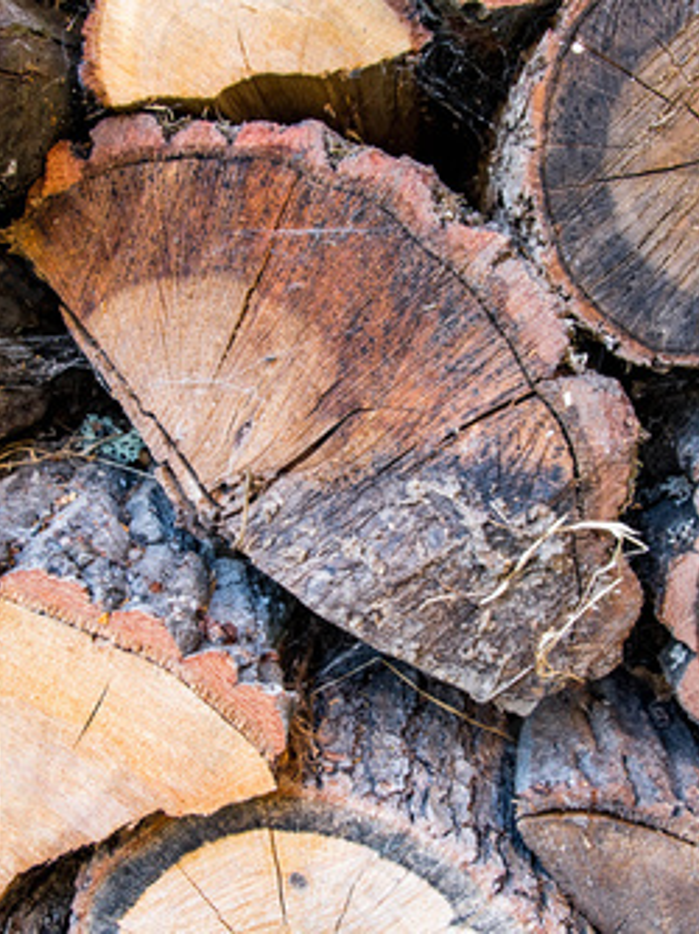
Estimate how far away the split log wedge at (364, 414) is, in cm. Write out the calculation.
Endpoints: (55, 149), (623, 653)
True size: about 31.7 cm
Size in the image = sqrt((623 - 55)^2 + (653 - 149)^2) = 759 px
Focal length: about 1660 px
Distance = focal length * true size / size in the image = 1660 * 31.7 / 759 = 69.3 cm
